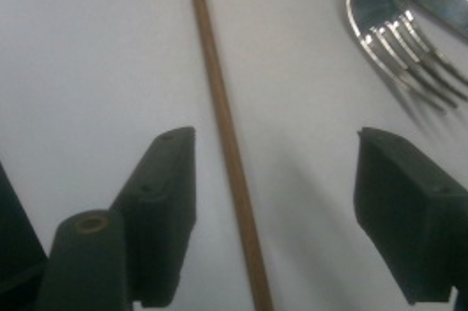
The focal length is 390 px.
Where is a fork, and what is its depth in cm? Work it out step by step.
Position in the image: (394, 41)
Opposite edges: (357, 38), (405, 4)
Apparent span = √((405 - 357)² + (38 - 4)²) = 59 px
Physical span ≈ 2.3 cm
Distance from the camera = focal length × physical span / apparent span = 390 × 2.3 / 59 = 15.2 cm
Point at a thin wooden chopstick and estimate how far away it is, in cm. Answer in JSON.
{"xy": [235, 170], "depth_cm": 13.9}
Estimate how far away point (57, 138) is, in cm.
14.7
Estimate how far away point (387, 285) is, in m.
0.13
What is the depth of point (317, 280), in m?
0.13
